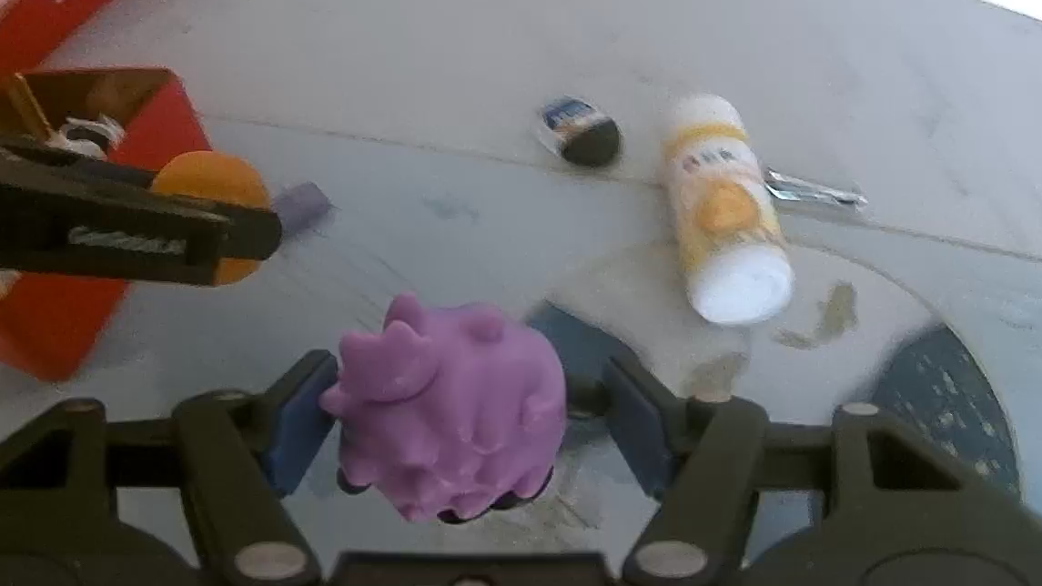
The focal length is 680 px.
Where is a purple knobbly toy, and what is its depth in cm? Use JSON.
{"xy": [450, 406], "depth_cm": 11.1}
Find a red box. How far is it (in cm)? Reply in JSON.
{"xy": [45, 324], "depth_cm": 27.5}
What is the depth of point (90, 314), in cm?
30.6
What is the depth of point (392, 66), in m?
0.440
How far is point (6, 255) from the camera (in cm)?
12.3
